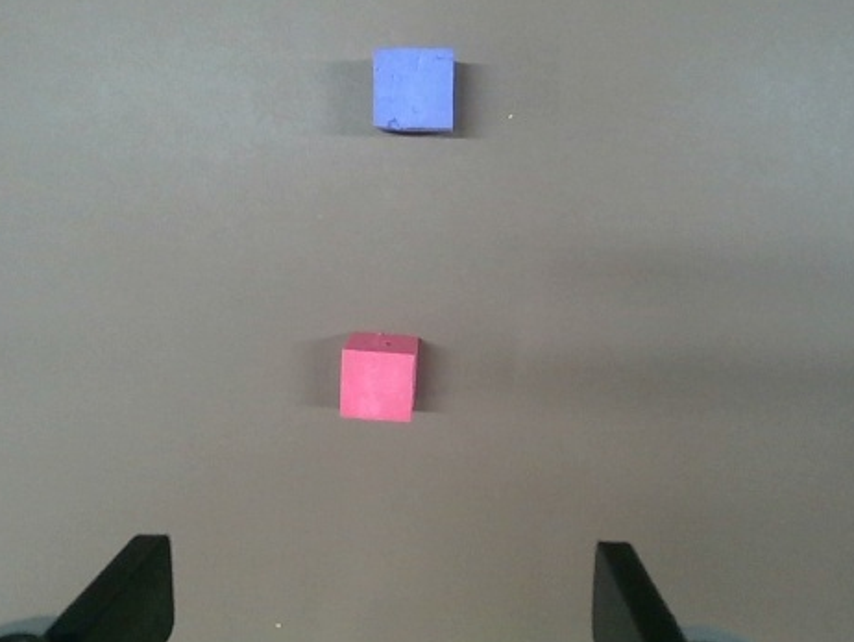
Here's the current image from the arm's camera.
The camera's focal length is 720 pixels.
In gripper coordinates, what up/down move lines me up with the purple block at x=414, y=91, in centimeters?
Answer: up 19.5
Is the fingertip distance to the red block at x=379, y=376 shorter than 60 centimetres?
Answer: Yes
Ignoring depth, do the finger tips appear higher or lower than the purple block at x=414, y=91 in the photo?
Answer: Lower
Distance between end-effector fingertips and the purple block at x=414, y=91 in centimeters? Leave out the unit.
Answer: 44.5
